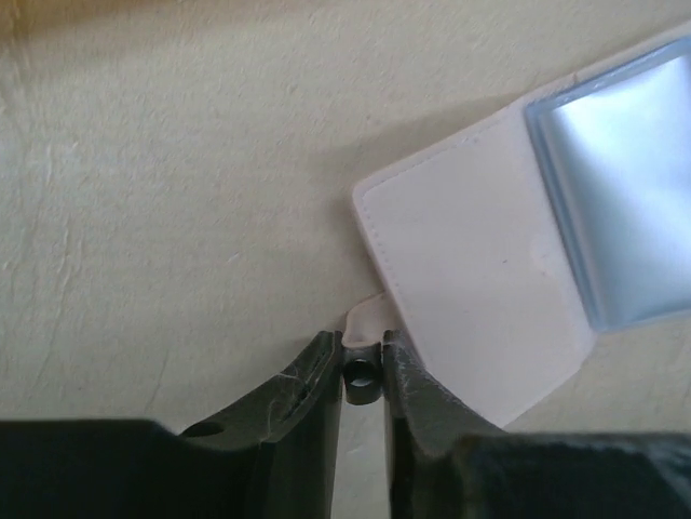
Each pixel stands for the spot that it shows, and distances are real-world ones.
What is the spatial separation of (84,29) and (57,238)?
59mm

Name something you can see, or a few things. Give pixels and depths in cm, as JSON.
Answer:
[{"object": "light-blue panel", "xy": [655, 205], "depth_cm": 16.1}]

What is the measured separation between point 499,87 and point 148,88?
115 millimetres

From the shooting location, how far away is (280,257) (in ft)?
0.515

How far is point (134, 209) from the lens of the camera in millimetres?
146

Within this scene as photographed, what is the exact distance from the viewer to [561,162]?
0.531 ft

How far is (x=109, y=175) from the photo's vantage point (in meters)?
0.143

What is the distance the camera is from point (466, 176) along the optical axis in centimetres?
15.8

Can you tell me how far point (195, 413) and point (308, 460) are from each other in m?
0.097

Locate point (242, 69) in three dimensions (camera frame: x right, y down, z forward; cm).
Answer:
(-3.1, -5.8, 14.5)

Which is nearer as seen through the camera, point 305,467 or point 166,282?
point 305,467

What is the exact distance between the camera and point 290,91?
0.149 metres

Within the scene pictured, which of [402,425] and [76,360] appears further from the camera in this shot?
[76,360]

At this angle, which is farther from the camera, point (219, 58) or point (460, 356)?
point (460, 356)

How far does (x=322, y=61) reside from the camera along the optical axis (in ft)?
0.489

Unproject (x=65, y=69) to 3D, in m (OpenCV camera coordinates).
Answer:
(-0.078, -0.053, 0.136)

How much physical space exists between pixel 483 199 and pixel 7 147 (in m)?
0.144

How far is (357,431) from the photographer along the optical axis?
0.574 ft
